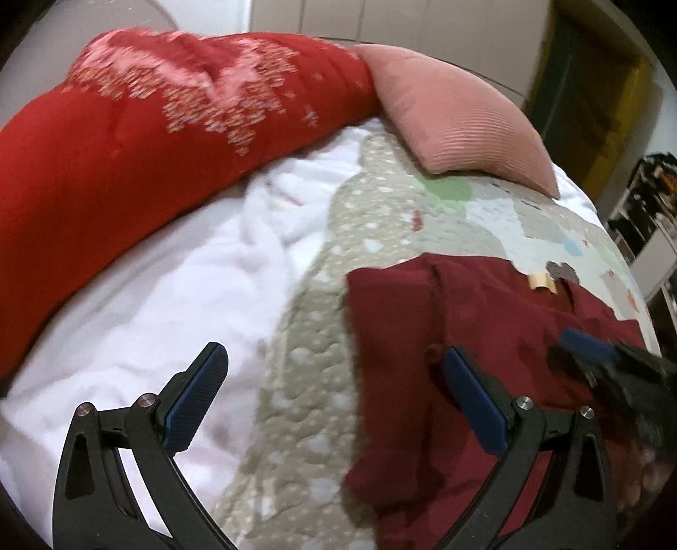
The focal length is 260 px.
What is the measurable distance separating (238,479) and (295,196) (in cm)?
26.4

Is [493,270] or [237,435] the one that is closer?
[237,435]

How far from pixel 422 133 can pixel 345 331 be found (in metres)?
0.294

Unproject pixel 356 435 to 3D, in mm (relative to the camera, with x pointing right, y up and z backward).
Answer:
(12, -94, -135)

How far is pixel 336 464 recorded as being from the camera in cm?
12.0

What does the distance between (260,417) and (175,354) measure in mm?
76

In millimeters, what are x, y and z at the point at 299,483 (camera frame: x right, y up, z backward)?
(-19, -112, -108)

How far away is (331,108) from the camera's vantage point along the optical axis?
34.0cm

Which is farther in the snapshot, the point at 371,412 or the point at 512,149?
the point at 512,149

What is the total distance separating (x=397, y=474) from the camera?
0.102m

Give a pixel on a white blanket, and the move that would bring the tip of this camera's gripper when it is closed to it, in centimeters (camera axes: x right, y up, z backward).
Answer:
(169, 296), offset (-13.3, 1.9, -4.9)

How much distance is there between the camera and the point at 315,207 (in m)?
0.259

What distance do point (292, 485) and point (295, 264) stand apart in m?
0.159

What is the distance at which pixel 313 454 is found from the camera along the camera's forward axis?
0.122 metres

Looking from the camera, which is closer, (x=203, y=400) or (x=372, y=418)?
(x=203, y=400)

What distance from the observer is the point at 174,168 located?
0.171 m

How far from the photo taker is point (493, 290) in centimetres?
19.4

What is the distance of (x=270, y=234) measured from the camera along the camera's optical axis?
21.5 cm
